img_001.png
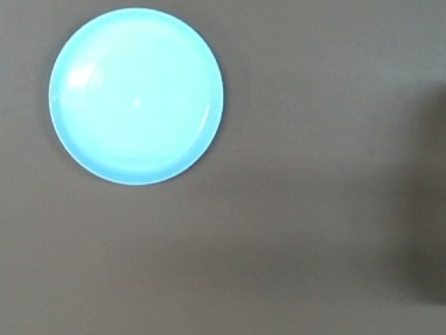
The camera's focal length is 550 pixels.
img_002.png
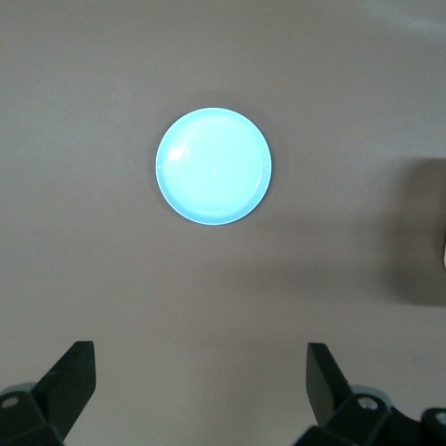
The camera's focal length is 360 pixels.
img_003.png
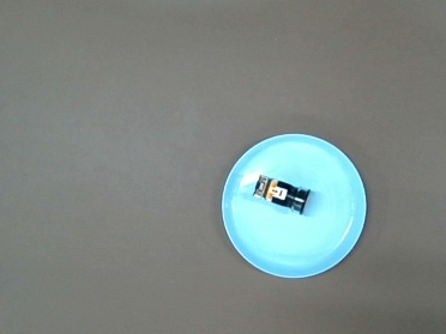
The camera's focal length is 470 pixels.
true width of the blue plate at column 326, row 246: 0.188 meters
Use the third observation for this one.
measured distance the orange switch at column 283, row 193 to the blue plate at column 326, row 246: 0.093 meters
